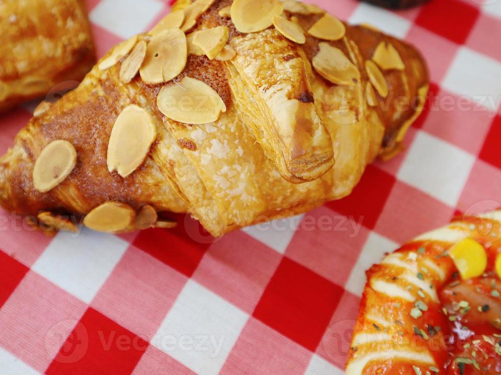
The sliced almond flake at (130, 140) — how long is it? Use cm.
roughly 2.0 cm
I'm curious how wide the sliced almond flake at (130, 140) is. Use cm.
roughly 1.2 cm
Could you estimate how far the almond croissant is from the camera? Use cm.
roughly 22.6 cm
